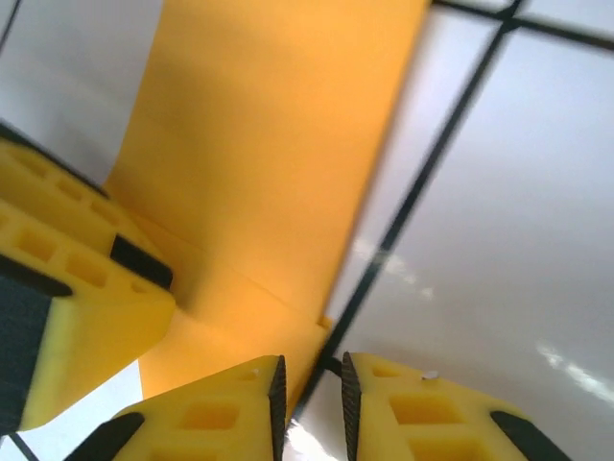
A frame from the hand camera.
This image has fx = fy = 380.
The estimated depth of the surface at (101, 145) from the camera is 14 centimeters.
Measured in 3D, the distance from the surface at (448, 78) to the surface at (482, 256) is 5 centimeters.
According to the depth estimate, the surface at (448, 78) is 10 centimeters from the camera.
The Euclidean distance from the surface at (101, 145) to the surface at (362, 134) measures 10 centimeters.
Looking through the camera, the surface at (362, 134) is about 11 centimeters away.
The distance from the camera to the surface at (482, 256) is 9 centimeters.
